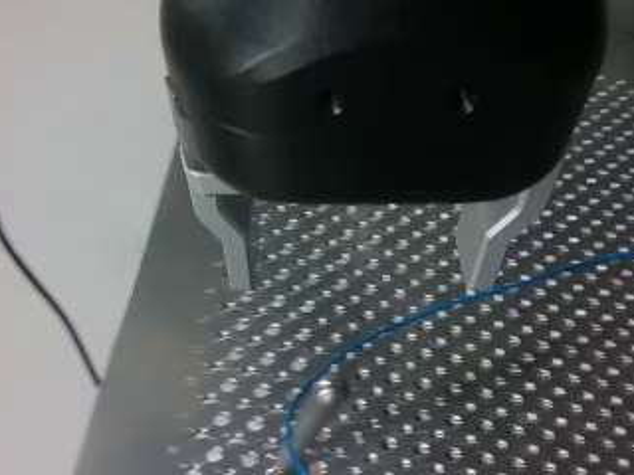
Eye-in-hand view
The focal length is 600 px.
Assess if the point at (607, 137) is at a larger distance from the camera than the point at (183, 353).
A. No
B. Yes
B
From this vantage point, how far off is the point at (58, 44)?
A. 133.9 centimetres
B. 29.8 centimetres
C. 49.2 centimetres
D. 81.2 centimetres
C
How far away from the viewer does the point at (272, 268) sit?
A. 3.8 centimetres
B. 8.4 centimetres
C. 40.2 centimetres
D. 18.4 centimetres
C
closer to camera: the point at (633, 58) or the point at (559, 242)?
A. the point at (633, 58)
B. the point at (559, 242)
B
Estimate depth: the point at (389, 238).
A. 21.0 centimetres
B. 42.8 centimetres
B
